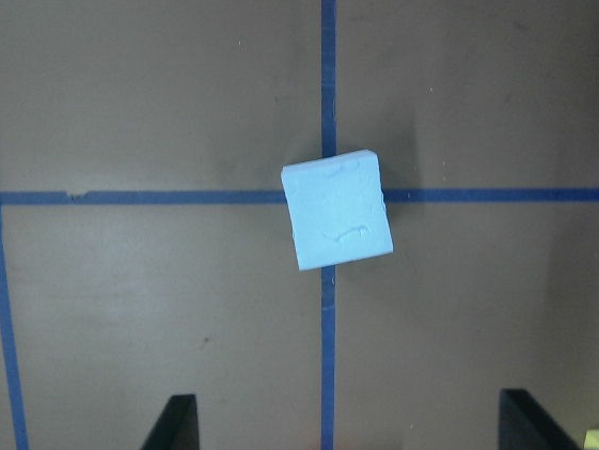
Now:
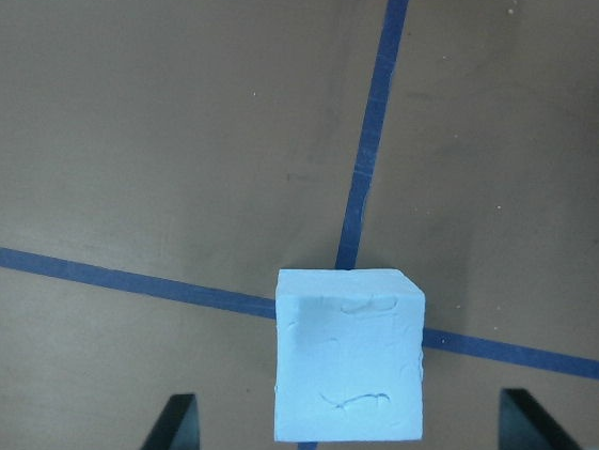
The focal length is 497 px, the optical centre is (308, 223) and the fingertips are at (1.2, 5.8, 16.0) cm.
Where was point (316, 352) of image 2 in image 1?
[314, 207]
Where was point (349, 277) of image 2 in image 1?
[331, 159]
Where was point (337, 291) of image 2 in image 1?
[320, 166]
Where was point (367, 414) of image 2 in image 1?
[355, 241]
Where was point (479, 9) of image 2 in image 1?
out of view
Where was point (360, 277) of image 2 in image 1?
[338, 158]
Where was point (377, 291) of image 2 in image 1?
[346, 160]
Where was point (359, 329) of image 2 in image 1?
[338, 187]
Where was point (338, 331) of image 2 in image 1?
[325, 191]
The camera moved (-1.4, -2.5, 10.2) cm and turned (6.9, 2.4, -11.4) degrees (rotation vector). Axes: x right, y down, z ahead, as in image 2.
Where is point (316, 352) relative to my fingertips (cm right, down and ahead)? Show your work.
In image 1: (314, 207)
Lens distortion: small
Without the rotation = (314, 207) rotated by (-6.9, -2.4, 11.4) degrees = (290, 266)
Disparity in y = 266 - 352 = -86 px
Pixels from centre = 266 - 223 = 43 px
Depth = (focal length · move down - pixels from centre · move ahead) / disparity = (497 · (-2.5) - 43 · 10.2) / (-86) = (-1242.5 - 438.6) / (-86) = -1681.1 / (-86) = 19.5 cm
Right of the camera = (x - centre x) · depth / focal length = (316 - 308) · 19.5 / 497 = 0.3 cm
Down from the camera = (y - centre y) · depth / focal length = (352 - 223) · 19.5 / 497 = 5.1 cm
From the fingertips = (right, down, depth) - fingertips = (0.3, 5.1, 19.5) - (1.2, 5.8, 16.0) = (-0.9, -0.7, 3.5) cm
Between the fingers? no
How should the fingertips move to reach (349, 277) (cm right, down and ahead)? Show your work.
In image 1: (331, 159)
Lens distortion: small
Without the rotation = (331, 159) rotated by (-6.9, -2.4, 11.4) degrees = (316, 223)
Disparity in y = 223 - 277 = -54 px
Pixels from centre = 223 - 223 = 0 px
Depth = (focal length · move down - pixels from centre · move ahead) / disparity = (497 · (-2.5) - 0 · 10.2) / (-54) = (-1242.5 - 0) / (-54) = -1242.5 / (-54) = 23.0 cm
Right of the camera = (x - centre x) · depth / focal length = (349 - 308) · 23.0 / 497 = 1.9 cm
Down from the camera = (y - centre y) · depth / focal length = (277 - 223) · 23.0 / 497 = 2.5 cm
From the fingertips = (right, down, depth) - fingertips = (1.9, 2.5, 23.0) - (1.2, 5.8, 16.0) = (0.7, -3.3, 7.0) cm
Between the fingers? no
